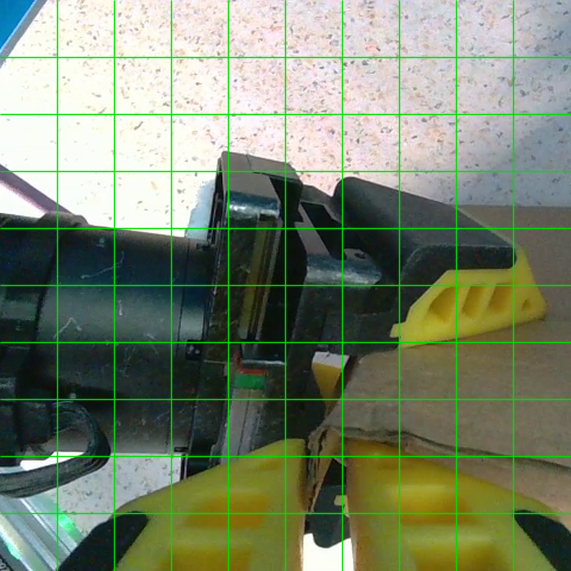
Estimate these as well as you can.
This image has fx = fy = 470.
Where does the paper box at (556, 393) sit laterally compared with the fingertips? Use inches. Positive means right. 1.9
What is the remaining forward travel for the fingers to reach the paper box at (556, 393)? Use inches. 0.4
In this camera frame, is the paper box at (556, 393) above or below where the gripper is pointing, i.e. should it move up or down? up
